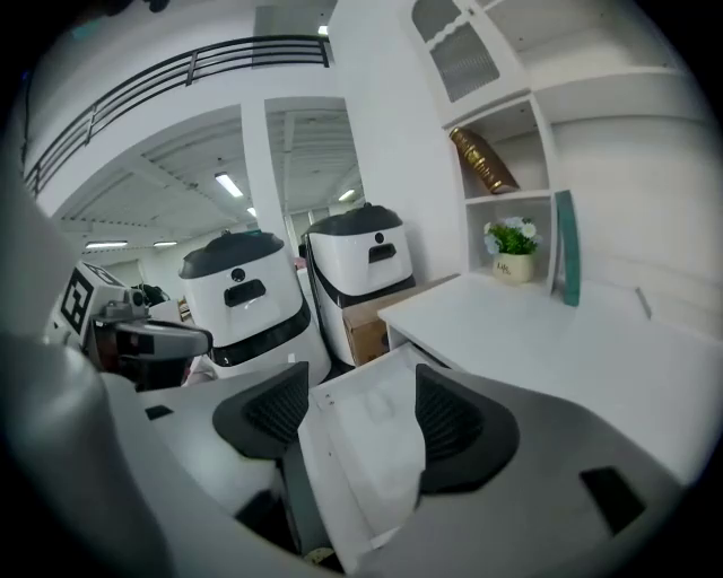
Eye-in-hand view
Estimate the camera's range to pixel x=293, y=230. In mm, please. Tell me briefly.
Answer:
Pixel x=293, y=230 has a depth from the camera of 3848 mm.
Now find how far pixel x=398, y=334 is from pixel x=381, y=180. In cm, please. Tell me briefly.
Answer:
The Euclidean distance from pixel x=381, y=180 to pixel x=398, y=334 measures 118.9 cm.
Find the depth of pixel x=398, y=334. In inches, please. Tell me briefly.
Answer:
From the lens, pixel x=398, y=334 is about 18.6 in away.
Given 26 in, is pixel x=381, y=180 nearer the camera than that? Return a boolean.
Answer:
false
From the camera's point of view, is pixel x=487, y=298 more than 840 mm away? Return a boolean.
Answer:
false
